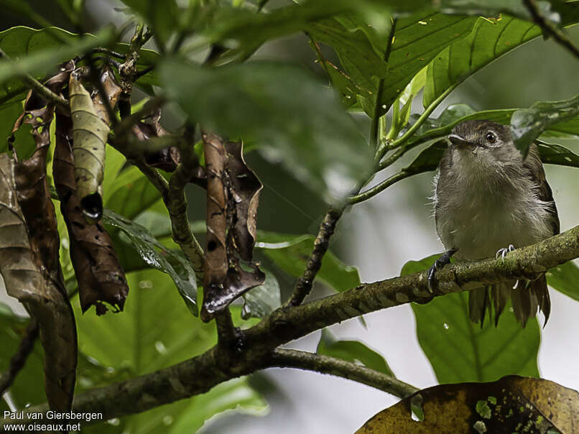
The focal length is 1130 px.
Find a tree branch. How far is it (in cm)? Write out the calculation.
Location: (340, 371)
Opposite edges: (271, 353), (416, 390)
Apparent size = √((416 - 271)² + (390 - 353)²) = 150 px
Actual size ≈ 7.4 cm
Distance from the camera = focal length × actual size / apparent size = 1130 × 7.4 / 150 = 55.7 cm
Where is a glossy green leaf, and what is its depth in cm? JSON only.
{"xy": [575, 126], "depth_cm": 56.8}
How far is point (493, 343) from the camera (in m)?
0.631
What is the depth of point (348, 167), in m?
0.324
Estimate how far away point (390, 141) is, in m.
0.572
